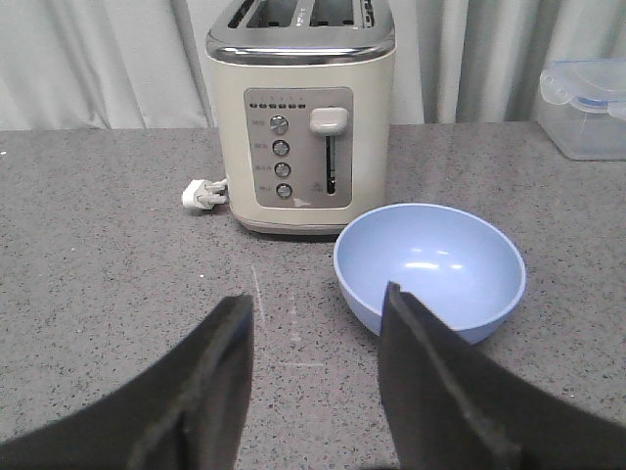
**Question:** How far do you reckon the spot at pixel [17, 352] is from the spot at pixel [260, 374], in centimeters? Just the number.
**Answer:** 18.3

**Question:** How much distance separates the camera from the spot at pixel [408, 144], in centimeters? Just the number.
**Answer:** 59.4

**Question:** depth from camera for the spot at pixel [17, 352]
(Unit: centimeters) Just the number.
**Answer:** 35.6

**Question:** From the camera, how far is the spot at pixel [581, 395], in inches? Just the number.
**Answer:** 12.3

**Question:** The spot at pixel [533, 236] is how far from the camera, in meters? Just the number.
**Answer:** 0.443

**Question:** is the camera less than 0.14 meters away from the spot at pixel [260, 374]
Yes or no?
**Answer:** no

